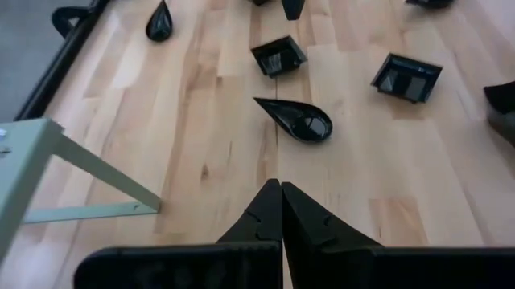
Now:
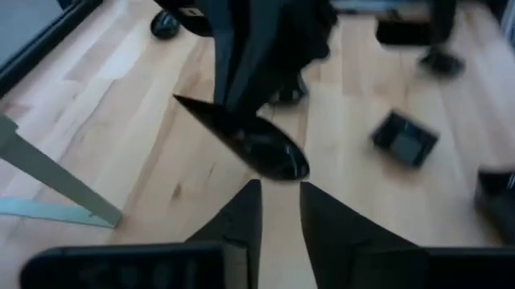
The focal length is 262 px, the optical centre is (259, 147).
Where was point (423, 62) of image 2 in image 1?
[414, 2]
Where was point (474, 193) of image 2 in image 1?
[486, 114]
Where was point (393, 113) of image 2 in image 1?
[391, 56]
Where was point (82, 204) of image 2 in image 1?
[126, 193]
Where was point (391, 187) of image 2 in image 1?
[402, 127]
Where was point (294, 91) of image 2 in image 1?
[292, 58]
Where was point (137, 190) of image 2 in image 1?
[169, 178]
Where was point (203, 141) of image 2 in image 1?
[217, 124]
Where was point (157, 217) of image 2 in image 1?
[192, 197]
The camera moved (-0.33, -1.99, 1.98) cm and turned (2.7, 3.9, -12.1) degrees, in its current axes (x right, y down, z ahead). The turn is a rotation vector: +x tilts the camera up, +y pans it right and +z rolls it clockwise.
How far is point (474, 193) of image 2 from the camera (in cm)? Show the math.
Match in image 1: (486, 114)
Lens distortion: small
Corrected for the turn = (486, 114) rotated by (-2.7, -3.9, 12.1) degrees = (457, 172)
Shift in y = 172 - 193 = -21 px
Pixels from centre = 172 - 147 = 25 px
Depth = (focal length * move down - pixels from centre * move ahead) / shift = (262 * (-1.99) - 25 * 1.98) / (-21) = (-521.38 - 49.5) / (-21) = -570.88 / (-21) = 27.2 cm
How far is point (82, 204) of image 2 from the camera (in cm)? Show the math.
Match in image 1: (126, 193)
Lens distortion: small
Corrected for the turn = (126, 193) rotated by (-2.7, -3.9, 12.1) degrees = (93, 176)
Shift in y = 176 - 204 = -28 px
Pixels from centre = 176 - 147 = 29 px
Depth = (focal length * move down - pixels from centre * move ahead) / shift = (262 * (-1.99) - 29 * 1.98) / (-28) = (-521.38 - 57.42) / (-28) = -578.8 / (-28) = 20.7 cm
